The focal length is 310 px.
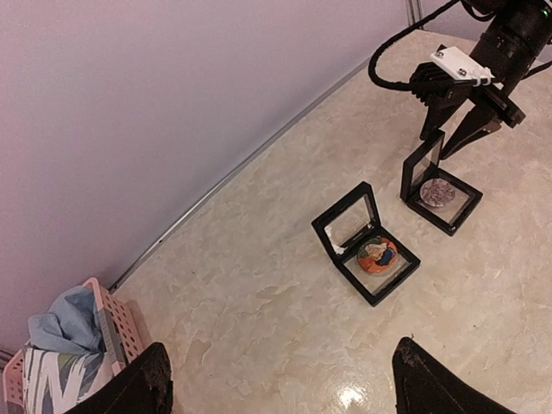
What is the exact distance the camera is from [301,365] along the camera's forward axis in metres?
0.281

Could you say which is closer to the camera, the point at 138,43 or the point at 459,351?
the point at 459,351

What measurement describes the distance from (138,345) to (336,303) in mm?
260

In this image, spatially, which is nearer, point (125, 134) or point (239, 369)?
point (239, 369)

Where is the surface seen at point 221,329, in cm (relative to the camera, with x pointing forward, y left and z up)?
(33.9, 6.6, -14.4)

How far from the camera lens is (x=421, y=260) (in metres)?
0.299

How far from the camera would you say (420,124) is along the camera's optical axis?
0.414 m

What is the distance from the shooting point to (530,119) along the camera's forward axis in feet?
1.107

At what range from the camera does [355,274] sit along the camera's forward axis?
31.9 cm

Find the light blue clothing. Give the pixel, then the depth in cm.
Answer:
(60, 332), 31.2 cm

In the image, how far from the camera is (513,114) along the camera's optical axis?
0.224 m

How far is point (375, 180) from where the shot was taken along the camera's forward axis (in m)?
0.385

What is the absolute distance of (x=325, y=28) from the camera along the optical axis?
19.77 inches

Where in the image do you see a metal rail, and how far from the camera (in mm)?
(241, 168), 505 mm

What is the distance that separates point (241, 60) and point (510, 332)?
1.644 ft

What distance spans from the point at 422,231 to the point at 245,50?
14.42 inches

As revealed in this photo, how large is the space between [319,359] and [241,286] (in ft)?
0.442

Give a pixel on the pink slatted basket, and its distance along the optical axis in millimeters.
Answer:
(110,315), 317 millimeters

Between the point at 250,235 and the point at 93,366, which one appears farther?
the point at 250,235

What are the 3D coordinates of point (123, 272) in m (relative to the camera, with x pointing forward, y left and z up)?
(0.480, 0.267, -0.113)

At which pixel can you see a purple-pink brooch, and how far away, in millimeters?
(437, 191), 322 millimeters
